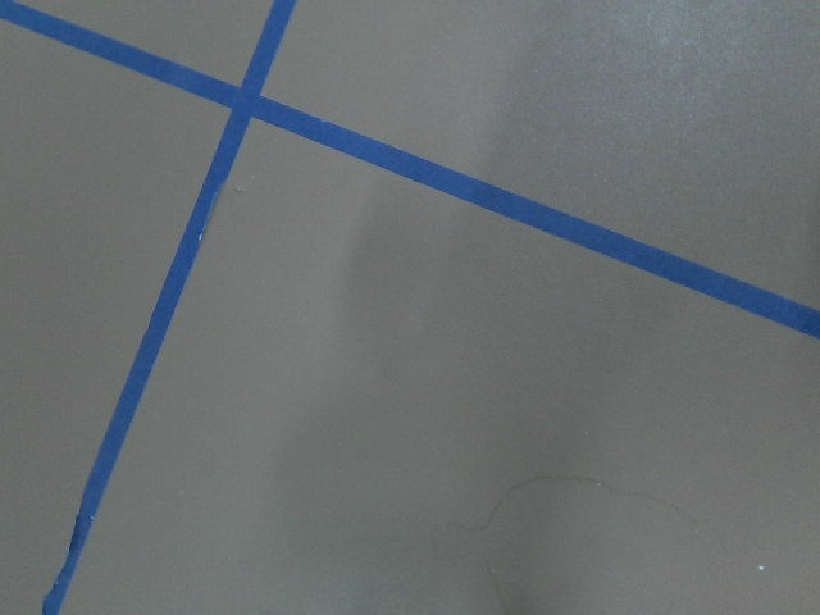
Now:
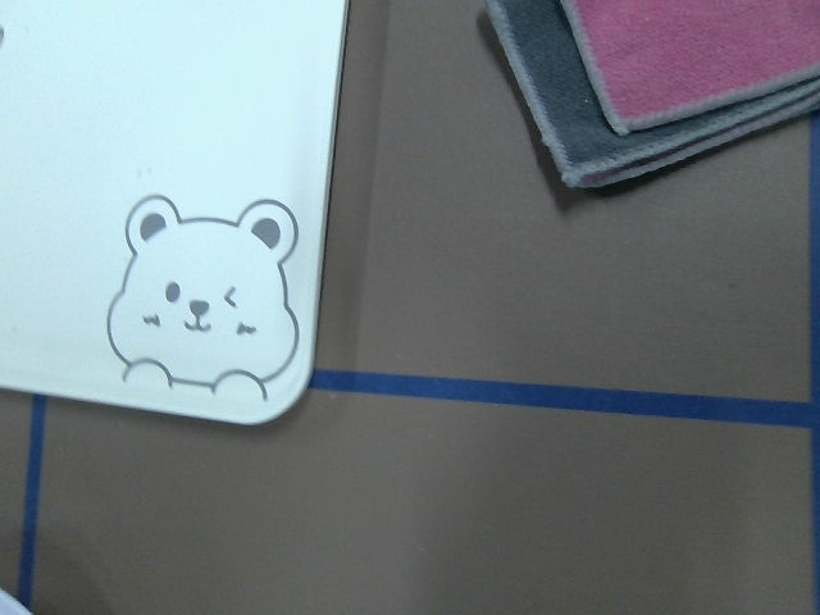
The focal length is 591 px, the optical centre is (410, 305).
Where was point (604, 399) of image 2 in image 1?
[96, 43]
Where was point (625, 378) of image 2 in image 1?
[118, 30]
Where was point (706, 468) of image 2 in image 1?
[150, 123]
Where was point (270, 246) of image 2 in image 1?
out of view
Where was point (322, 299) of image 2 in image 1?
out of view
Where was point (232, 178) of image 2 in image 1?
out of view
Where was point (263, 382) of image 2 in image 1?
out of view
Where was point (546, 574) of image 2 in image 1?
[6, 182]
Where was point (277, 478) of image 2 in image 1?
out of view
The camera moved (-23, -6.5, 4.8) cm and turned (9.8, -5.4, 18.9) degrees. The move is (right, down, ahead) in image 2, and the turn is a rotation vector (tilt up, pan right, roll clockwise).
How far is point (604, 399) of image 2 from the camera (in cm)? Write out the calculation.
Match in image 1: (96, 43)
Lens distortion: small
Corrected for the turn = (96, 43) rotated by (-9.8, 5.4, -18.9) degrees = (130, 258)
Disparity in x = 130 − 604 = -474 px
Pixels from centre = 130 − 410 = -280 px
Depth = (focal length × move right − pixels from centre × move ahead) / disparity = (591 × (-23) − (-280) × 4.8) / (-474) = (-13593 − (-1344)) / (-474) = -12249 / (-474) = 25.8 cm
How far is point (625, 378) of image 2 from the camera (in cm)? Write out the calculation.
Match in image 1: (118, 30)
Lens distortion: small
Corrected for the turn = (118, 30) rotated by (-9.8, 5.4, -18.9) degrees = (145, 241)
Disparity in x = 145 − 625 = -480 px
Pixels from centre = 145 − 410 = -265 px
Depth = (focal length × move right − pixels from centre × move ahead) / disparity = (591 × (-23) − (-265) × 4.8) / (-480) = (-13593 − (-1272)) / (-480) = -12321 / (-480) = 25.7 cm
